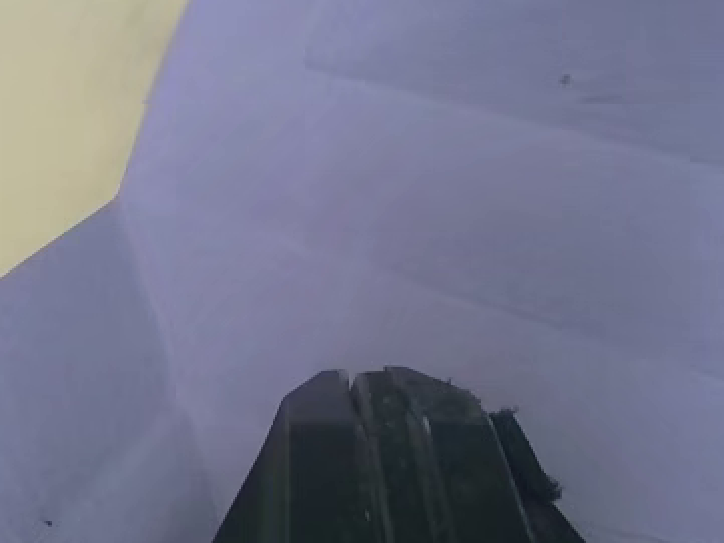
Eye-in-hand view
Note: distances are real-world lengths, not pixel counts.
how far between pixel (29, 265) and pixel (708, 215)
3.6 in
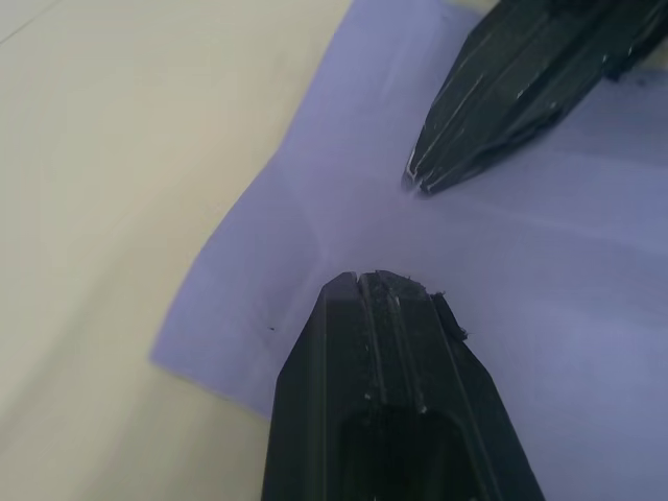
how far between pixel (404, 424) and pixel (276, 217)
2.5 in
